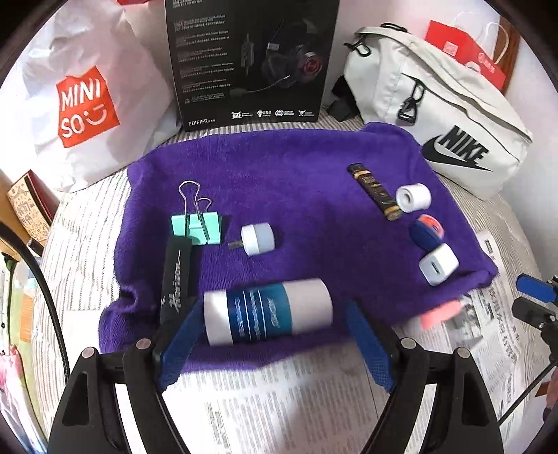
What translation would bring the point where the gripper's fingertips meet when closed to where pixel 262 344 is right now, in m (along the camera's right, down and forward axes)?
(-0.008, 0.026, -0.012)

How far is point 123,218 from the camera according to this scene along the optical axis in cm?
15.6

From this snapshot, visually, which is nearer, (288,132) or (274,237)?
(274,237)

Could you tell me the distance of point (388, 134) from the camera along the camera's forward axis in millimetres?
233

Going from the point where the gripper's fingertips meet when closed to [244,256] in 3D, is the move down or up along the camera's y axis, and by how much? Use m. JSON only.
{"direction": "up", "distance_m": 0.024}

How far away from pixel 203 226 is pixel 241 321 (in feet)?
0.286

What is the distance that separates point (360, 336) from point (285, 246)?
0.103 meters

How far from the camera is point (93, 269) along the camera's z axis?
0.162m

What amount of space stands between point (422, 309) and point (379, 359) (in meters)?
0.109

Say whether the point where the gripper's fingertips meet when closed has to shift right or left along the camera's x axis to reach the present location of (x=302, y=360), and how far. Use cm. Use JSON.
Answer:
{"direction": "right", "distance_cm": 1.9}

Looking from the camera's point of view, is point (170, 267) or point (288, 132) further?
point (288, 132)

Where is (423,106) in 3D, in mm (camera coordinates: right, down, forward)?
(197, -181, 192)

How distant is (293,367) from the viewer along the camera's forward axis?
136 mm

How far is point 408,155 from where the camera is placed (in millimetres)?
226

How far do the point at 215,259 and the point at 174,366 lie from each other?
0.108m

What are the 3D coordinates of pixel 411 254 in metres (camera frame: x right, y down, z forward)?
(0.133, 0.011, 0.181)

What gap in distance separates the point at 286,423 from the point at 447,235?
247 millimetres

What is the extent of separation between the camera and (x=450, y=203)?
18.5 cm

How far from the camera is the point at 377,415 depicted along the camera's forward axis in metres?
0.112

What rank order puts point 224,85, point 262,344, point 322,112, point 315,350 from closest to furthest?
point 262,344 → point 315,350 → point 224,85 → point 322,112

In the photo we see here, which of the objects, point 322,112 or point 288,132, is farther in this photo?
point 322,112

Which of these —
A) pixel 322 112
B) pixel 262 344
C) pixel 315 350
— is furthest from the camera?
pixel 322 112

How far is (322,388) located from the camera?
127mm

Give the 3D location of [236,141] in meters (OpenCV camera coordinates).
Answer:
(-0.042, -0.108, 0.208)

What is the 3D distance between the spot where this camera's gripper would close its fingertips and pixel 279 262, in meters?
0.045

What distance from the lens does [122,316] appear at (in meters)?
0.108

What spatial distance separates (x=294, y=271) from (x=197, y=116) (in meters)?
0.254
